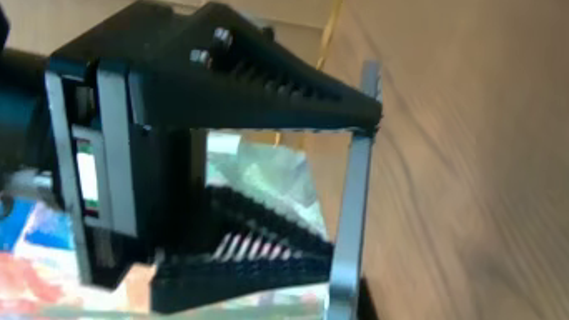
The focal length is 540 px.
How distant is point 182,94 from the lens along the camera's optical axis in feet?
0.554

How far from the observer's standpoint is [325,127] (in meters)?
0.178

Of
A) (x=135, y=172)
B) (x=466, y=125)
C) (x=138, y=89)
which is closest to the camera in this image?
(x=138, y=89)

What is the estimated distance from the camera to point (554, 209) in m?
0.297

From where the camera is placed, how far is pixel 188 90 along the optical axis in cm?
16.8

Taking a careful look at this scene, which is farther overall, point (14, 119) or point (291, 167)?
point (291, 167)

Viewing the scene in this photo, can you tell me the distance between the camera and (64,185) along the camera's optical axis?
19.5 centimetres

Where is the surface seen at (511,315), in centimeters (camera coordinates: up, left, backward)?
(-10.0, -14.6, -32.8)

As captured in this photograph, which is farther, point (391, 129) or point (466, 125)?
point (391, 129)

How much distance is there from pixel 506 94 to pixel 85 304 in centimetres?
96.2

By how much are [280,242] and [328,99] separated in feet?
0.256

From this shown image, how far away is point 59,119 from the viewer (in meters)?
0.180

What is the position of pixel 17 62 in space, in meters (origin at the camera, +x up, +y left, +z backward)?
(0.035, 0.094, -0.210)

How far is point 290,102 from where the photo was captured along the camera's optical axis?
174mm

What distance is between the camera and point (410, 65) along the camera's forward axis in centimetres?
51.8

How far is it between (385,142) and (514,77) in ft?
0.733

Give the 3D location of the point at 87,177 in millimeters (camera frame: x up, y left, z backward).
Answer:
(-6, 64, -191)

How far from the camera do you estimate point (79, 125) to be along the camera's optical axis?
0.592 feet

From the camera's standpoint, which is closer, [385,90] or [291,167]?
[385,90]

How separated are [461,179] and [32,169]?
0.301 meters

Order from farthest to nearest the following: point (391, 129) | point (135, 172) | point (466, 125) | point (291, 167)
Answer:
1. point (291, 167)
2. point (391, 129)
3. point (466, 125)
4. point (135, 172)

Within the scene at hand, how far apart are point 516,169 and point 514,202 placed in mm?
22

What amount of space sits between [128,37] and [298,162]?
2.514ft
